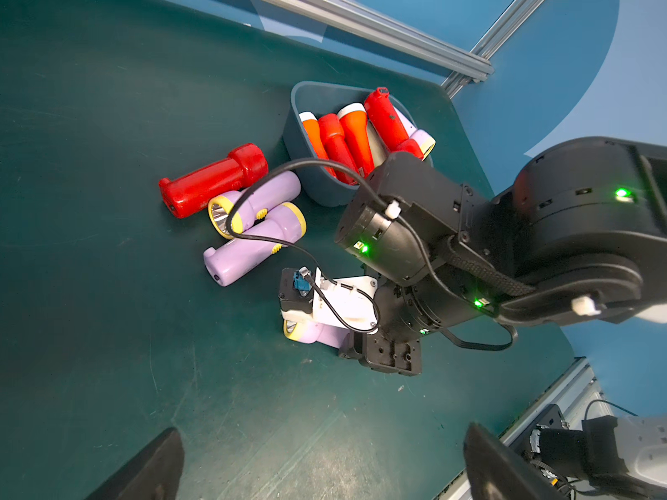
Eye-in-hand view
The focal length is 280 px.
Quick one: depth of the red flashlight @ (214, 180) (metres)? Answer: 0.308
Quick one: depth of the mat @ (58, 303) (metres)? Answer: 0.227
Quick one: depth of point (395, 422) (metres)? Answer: 0.345
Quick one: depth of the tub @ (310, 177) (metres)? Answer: 0.384
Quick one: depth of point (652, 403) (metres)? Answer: 0.569
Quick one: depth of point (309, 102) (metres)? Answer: 0.434
